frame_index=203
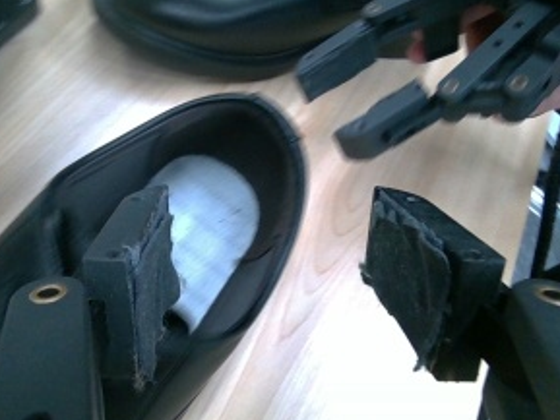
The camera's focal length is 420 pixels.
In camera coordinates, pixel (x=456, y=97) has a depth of 6.8 inches.
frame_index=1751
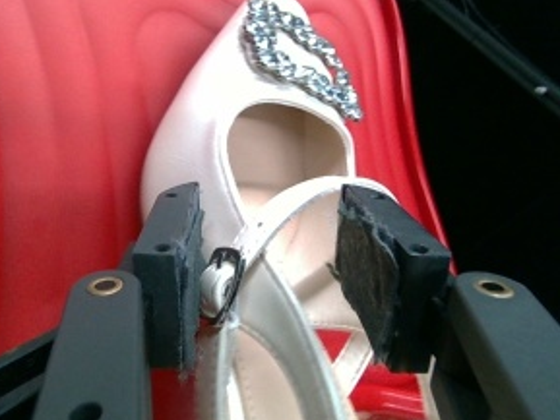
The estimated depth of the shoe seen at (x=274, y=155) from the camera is 7.1 inches.
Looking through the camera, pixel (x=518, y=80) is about 44.1 inches away.
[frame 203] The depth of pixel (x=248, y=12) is 9.9 inches.
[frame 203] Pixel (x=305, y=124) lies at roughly 11.7 inches from the camera.
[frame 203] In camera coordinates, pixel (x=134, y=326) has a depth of 2.9 inches.
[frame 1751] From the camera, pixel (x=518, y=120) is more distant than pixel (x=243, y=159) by 37.9 inches.
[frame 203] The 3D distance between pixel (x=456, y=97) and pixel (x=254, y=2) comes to 5.5 inches.
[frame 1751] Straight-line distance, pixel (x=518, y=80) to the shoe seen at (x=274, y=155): 45.2 inches.
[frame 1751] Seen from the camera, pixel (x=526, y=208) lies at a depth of 45.5 inches.
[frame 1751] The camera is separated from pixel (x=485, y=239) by 48.8 inches.
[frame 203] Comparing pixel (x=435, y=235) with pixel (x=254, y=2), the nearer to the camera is pixel (x=435, y=235).
